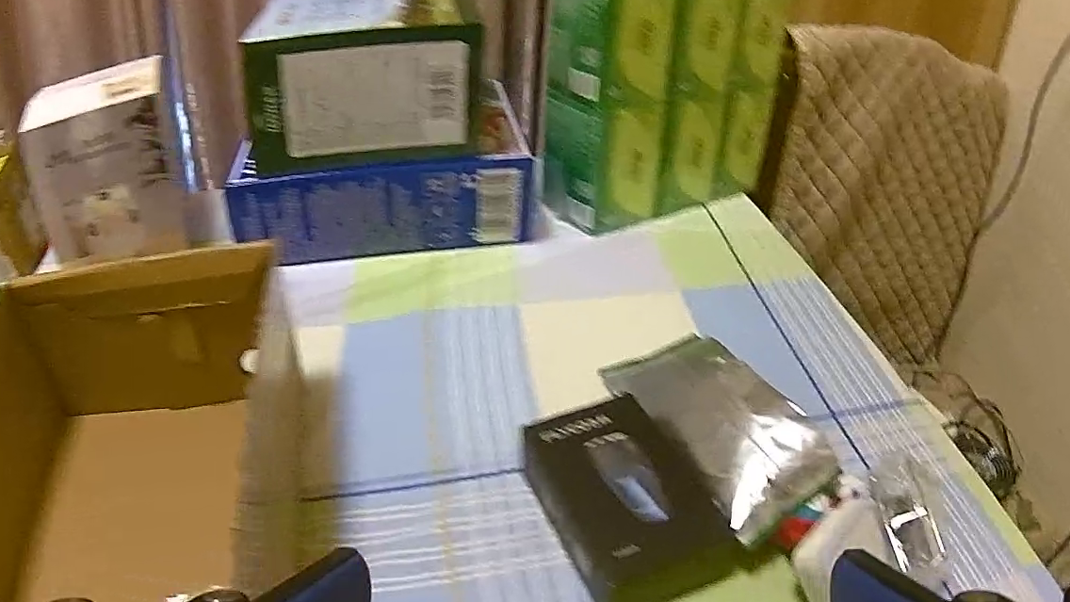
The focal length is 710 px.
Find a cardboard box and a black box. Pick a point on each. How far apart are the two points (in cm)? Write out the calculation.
Cardboard box: pixel (104, 427), depth ≈ 42.8 cm
Black box: pixel (623, 504), depth ≈ 38.9 cm
Difference across the image ≈ 38.5 cm
Depth difference = 42.8 - 38.9 = 3.9 cm
Total distance = √(difference across the image² + depth difference²) = √(38.5² + 3.9²) = 38.7 cm
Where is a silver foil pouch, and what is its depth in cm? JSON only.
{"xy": [716, 427], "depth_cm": 43.3}
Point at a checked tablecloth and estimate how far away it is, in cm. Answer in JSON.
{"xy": [468, 374], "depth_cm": 51.8}
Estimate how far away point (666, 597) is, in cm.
38.6
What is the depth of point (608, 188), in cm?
65.2
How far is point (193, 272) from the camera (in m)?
0.388
